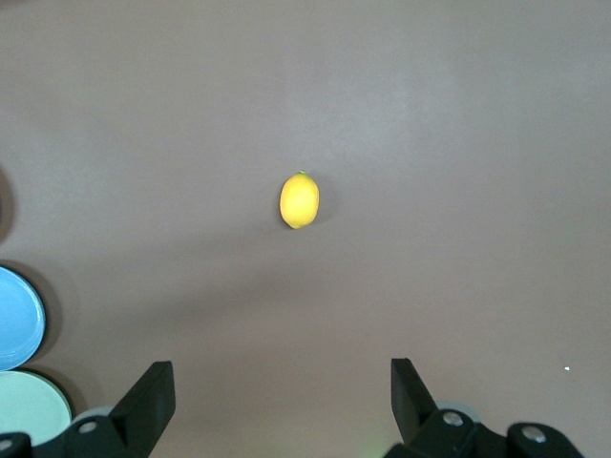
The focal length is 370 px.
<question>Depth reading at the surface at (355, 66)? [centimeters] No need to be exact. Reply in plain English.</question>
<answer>The surface at (355, 66) has a depth from the camera of 59 centimetres.</answer>
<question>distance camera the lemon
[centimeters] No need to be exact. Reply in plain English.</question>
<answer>Judging by eye, the lemon is 57 centimetres from the camera.</answer>
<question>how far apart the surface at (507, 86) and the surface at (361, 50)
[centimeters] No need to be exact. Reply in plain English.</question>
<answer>The surface at (361, 50) lies at a distance from the surface at (507, 86) of about 25 centimetres.</answer>
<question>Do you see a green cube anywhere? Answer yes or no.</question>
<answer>no</answer>
